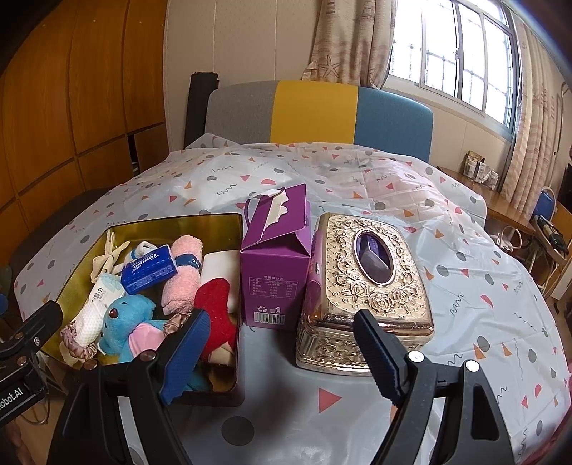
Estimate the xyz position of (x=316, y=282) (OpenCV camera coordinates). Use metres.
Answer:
(0.031, 0.028, 0.189)

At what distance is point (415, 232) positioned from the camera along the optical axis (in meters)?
0.417

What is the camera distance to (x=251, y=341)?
238 mm

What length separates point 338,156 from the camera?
0.789 meters

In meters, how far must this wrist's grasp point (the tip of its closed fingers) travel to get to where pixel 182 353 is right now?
0.067

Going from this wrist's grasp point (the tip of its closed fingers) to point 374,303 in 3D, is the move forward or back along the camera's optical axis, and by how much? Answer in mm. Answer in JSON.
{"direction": "forward", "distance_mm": 33}

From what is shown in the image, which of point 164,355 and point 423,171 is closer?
point 164,355

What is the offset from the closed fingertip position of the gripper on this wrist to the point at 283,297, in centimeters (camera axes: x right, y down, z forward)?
(0.1, 1.0, 8.5)

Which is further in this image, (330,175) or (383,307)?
(330,175)

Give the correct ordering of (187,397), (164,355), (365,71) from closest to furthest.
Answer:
(164,355) → (187,397) → (365,71)

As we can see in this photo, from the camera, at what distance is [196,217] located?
352 mm

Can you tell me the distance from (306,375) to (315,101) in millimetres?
1025

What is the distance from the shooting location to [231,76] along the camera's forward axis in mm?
1003

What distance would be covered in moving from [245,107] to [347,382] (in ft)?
3.716

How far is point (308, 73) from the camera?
35.53 inches

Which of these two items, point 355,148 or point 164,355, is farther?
point 355,148

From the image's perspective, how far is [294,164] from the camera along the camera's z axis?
0.747 metres

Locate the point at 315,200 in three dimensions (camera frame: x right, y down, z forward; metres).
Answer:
(0.088, -0.127, 0.550)

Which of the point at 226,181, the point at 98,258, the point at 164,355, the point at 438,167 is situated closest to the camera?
the point at 164,355

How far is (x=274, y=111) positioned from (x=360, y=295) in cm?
99.7

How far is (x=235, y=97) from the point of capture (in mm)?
906

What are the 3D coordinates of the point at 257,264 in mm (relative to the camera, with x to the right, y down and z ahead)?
(-21, 13, 189)

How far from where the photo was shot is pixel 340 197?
59.3 centimetres

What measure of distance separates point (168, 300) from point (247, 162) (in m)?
0.525

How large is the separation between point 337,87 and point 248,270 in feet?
3.328

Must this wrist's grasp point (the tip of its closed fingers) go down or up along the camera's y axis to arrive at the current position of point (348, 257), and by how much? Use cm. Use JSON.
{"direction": "up", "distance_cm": 2.9}

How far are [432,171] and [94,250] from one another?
3.375ft
